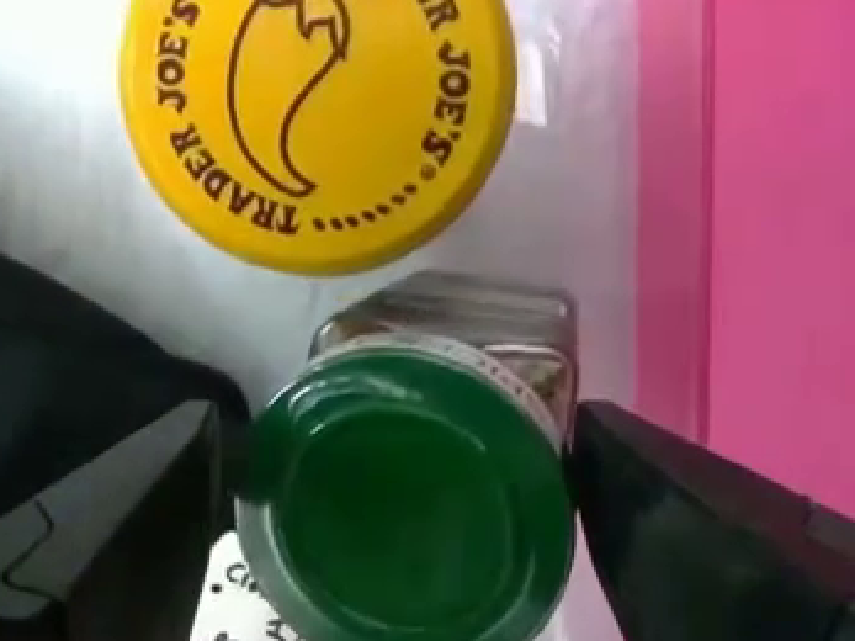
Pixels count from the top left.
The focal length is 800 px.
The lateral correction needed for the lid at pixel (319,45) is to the left.
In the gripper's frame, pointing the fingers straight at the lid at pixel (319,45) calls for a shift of 0.012 m left and 0.052 m up.
